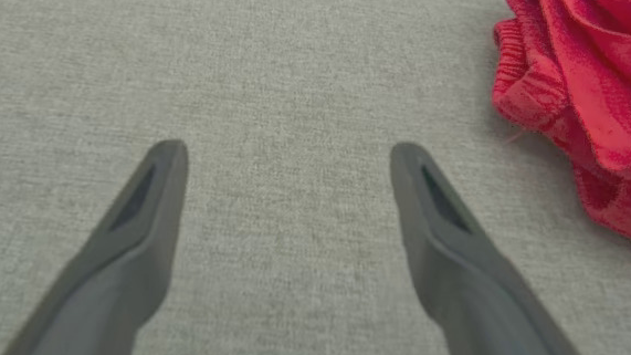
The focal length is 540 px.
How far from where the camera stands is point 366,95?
21.3cm

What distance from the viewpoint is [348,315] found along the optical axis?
0.505 ft

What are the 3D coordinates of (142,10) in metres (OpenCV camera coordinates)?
(-0.076, -0.073, 0.230)

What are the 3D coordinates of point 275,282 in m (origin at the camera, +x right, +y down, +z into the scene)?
(-0.011, 0.029, 0.156)

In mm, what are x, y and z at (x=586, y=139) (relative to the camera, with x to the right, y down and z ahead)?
(92, -13, 184)

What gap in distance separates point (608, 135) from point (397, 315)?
0.09 metres

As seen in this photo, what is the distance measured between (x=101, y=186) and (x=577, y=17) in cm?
17.1

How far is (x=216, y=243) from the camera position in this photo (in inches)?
6.32

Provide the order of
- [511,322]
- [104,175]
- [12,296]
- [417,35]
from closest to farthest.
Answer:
[511,322] → [12,296] → [104,175] → [417,35]

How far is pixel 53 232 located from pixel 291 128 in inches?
3.30

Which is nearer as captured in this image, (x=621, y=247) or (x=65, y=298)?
(x=65, y=298)

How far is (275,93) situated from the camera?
20.6 cm

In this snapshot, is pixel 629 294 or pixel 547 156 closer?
pixel 629 294

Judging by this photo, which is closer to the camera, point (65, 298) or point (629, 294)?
point (65, 298)

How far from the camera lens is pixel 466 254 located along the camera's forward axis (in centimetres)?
8.0

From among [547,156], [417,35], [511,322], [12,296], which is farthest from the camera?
[417,35]

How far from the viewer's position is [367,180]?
18.4 cm

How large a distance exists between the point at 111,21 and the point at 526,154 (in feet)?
0.58

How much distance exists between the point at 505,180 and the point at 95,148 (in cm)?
14.1

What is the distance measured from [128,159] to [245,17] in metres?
0.10

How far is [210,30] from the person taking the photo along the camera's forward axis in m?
0.23

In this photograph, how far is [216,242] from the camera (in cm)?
16.0

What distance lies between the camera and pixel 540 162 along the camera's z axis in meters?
0.20
